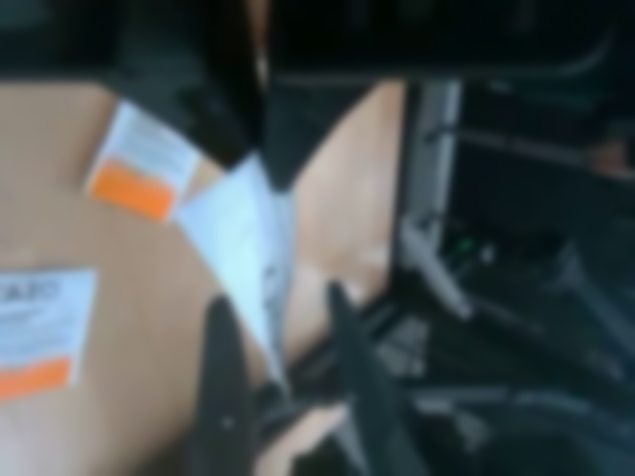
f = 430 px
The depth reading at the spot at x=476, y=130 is 2325 mm.
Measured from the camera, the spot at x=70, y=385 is 284 mm away.
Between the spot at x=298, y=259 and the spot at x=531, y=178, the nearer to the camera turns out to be the spot at x=298, y=259.
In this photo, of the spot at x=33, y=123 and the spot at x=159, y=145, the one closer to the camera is the spot at x=33, y=123.
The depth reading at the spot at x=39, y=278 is 243 mm.
